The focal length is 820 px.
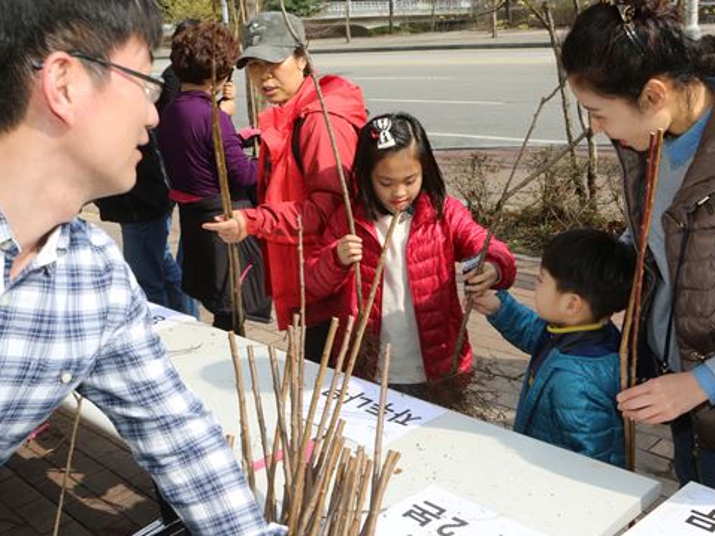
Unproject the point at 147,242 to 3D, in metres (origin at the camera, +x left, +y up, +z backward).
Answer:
(0.97, 0.12, -3.84)

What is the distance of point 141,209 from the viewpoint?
3.70 m

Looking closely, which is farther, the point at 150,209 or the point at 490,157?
the point at 490,157

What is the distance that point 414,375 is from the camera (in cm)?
243

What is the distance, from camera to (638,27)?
1.53m

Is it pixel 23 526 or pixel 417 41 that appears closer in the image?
pixel 23 526

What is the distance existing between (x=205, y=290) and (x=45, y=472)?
93 centimetres

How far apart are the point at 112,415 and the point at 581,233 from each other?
1181 millimetres

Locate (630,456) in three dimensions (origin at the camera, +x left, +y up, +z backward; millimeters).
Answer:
(-569, -392, -1702)

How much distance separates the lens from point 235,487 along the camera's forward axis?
119 centimetres

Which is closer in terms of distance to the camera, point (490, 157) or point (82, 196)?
point (82, 196)

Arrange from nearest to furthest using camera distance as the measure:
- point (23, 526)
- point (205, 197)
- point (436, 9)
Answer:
point (23, 526) < point (205, 197) < point (436, 9)

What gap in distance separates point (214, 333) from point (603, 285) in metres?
1.16

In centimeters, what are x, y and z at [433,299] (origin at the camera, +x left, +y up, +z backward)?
(-22, -9, -239)

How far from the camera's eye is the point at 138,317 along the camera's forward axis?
1.19 meters

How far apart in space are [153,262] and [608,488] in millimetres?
2808

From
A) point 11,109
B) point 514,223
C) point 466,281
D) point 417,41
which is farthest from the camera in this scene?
point 417,41

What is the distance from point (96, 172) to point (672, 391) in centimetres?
116

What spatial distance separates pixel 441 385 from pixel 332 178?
2.27 ft

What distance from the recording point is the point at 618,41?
154 centimetres

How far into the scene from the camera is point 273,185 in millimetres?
2661

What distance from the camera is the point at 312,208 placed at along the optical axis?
98.7 inches

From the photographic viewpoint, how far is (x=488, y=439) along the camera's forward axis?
68.0 inches
